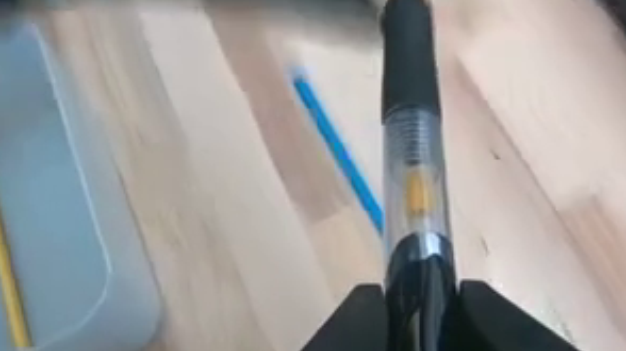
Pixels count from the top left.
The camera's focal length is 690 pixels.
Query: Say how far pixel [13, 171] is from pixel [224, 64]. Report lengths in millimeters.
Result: 151 mm
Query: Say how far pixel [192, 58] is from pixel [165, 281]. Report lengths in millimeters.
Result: 155 mm
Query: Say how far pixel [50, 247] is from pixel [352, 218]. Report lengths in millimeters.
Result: 184 mm
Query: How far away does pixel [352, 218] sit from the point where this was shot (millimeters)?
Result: 395 mm
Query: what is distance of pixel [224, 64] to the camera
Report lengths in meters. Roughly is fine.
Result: 0.46 m
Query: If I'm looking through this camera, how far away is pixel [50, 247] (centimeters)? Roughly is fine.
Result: 42 cm
